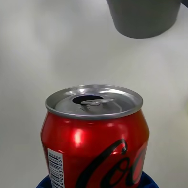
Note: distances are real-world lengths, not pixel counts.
Pixel <166, 22> and pixel <178, 147> sit about 281mm from each other.
From the viewpoint of this photo, pixel <166, 22> is 436mm away.
In terms of distance to the camera, between pixel <86, 36> and pixel <183, 179> the larger belongs to pixel <86, 36>.
